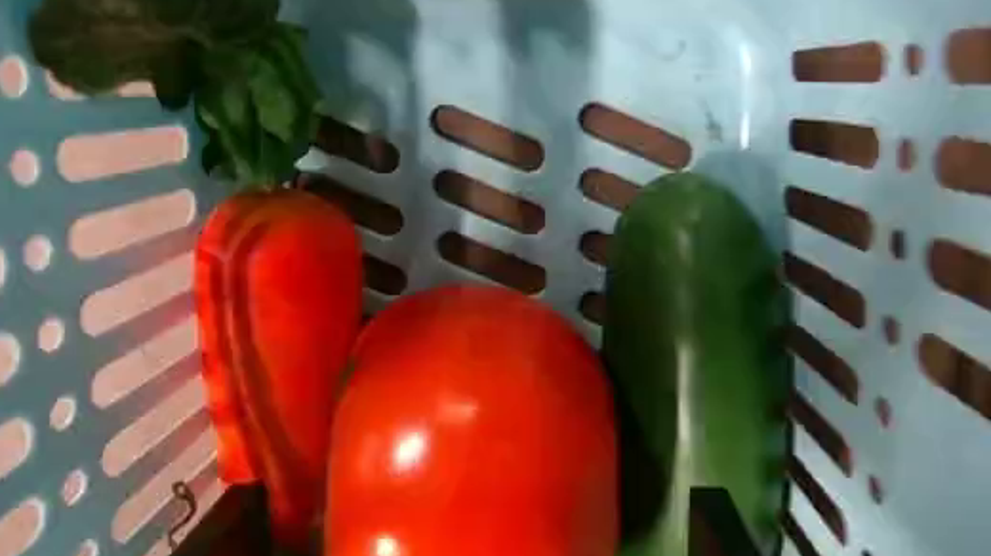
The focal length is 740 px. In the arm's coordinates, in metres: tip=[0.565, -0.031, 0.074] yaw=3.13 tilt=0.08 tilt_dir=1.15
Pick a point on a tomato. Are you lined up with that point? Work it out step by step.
Tomato: at (469, 520)
Where the gripper would land: (484, 495)
Gap right in the picture ≈ -0.001 m
Gap up in the picture ≈ 0.001 m
Picture right, in the arm's axes = (cos(yaw), sin(yaw)) = (cos(3.13), sin(3.13)) = (-1.000, 0.012)
Picture up, in the arm's axes = (-sin(yaw), cos(yaw)) = (-0.012, -1.000)
Move = gap right × picture right + gap up × picture up = -0.001 × (-1.000, 0.012) + 0.001 × (-0.012, -1.000) = (0.001, -0.001) m
Target = tip + move = (0.565, -0.031) + (0.001, -0.001) = (0.566, -0.032) m
Distance to move = √(0.001² + (-0.001)²) = 0.001 m
Lined up (within 0.02 m)? 0.001 < 0.02, so yes
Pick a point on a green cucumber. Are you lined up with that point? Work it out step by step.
Green cucumber: at (698, 301)
Where the gripper would land: (484, 495)
Gap right in the picture ≈ 0.050 m
Gap up in the picture ≈ 0.035 m
Picture right, in the arm's axes = (cos(yaw), sin(yaw)) = (cos(3.13), sin(3.13)) = (-1.000, 0.012)
Picture up, in the arm's axes = (-sin(yaw), cos(yaw)) = (-0.012, -1.000)
Move = gap right × picture right + gap up × picture up = 0.050 × (-1.000, 0.012) + 0.035 × (-0.012, -1.000) = (-0.050, -0.034) m
Target = tip + move = (0.565, -0.031) + (-0.050, -0.034) = (0.515, -0.065) m
Distance to move = √((-0.050)² + (-0.034)²) = 0.060 m
Lined up (within 0.02 m)? 0.060 ≥ 0.02, so no
